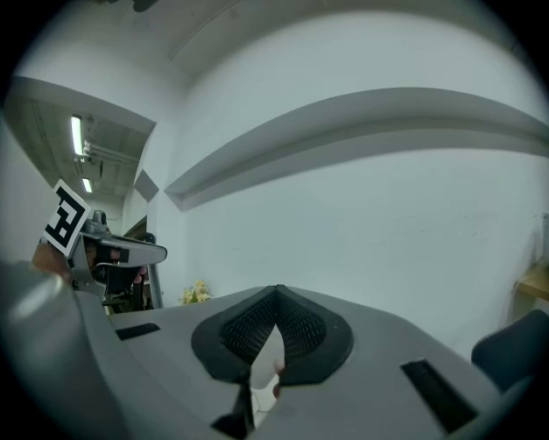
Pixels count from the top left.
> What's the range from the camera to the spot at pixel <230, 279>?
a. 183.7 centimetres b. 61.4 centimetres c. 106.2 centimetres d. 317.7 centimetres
b. 61.4 centimetres
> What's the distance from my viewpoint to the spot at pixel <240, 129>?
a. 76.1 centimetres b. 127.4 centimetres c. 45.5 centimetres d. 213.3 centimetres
c. 45.5 centimetres
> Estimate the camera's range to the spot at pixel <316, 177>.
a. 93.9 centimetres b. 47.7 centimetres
b. 47.7 centimetres
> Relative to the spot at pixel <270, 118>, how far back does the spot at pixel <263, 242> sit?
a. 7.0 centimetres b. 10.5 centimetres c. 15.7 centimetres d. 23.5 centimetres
c. 15.7 centimetres
